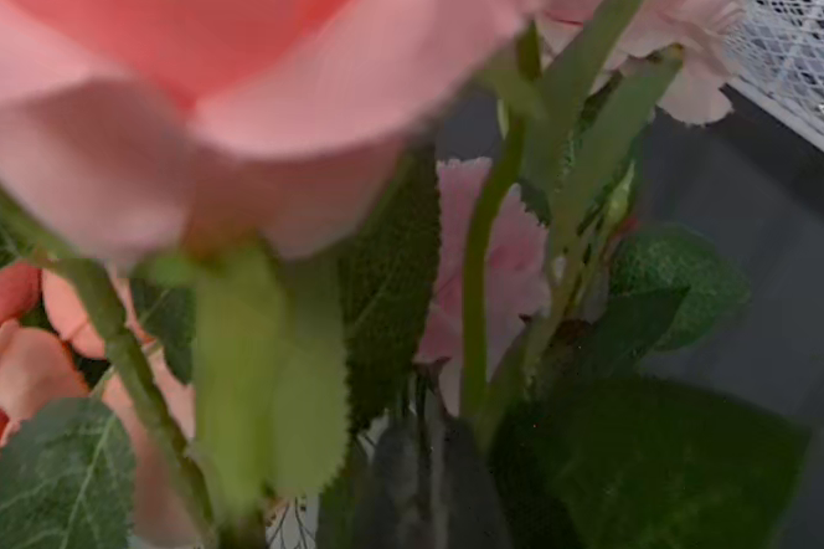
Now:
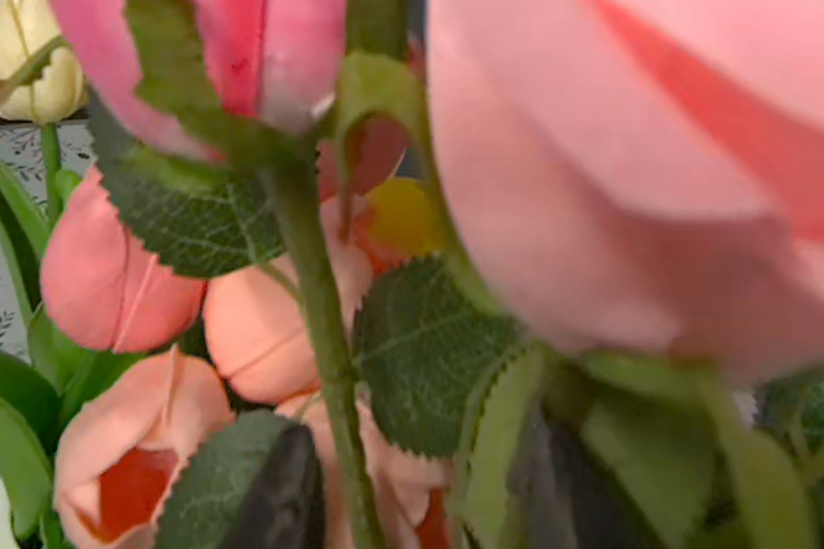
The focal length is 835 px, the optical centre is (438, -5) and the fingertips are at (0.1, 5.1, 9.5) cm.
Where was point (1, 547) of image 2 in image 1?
out of view
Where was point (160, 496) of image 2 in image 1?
out of view
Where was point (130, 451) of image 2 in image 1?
out of view
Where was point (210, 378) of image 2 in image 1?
[46, 342]
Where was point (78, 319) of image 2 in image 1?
out of view
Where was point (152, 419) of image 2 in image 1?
out of view
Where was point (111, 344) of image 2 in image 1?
out of view
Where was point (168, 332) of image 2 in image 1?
[5, 308]
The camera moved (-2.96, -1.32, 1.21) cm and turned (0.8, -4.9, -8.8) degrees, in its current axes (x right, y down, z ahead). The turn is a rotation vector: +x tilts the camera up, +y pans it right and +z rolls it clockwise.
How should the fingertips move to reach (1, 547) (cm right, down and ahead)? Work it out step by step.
In image 1: out of view, so can't triangulate
Depth by eye ≈ 24.6 cm
Right of the camera ≈ -12.9 cm
Down from the camera ≈ 15.2 cm
From the fingertips = (right, down, depth) − fingertips = (-12.9, 15.2, 24.6) − (0.1, 5.1, 9.5) = (-13.0, 10.1, 15.1) cm
Would closing now pinch that exact spot? no
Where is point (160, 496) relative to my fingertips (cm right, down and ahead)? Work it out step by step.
In image 1: out of view, so can't triangulate
Depth by eye ≈ 14.0 cm
Right of the camera ≈ -4.7 cm
Down from the camera ≈ 7.8 cm
From the fingertips = (right, down, depth) − fingertips = (-4.7, 7.8, 14.0) − (0.1, 5.1, 9.5) = (-4.8, 2.7, 4.5) cm
Would closing now pinch that exact spot? no
